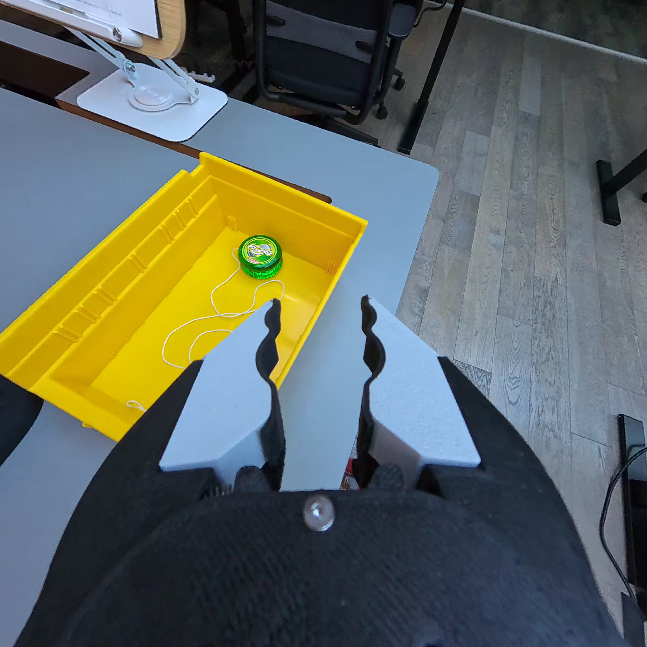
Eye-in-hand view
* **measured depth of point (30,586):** 9.1 in.
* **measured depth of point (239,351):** 3.8 in.
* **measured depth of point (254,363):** 3.6 in.
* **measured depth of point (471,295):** 50.7 in.
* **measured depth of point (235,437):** 2.7 in.
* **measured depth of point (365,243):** 16.1 in.
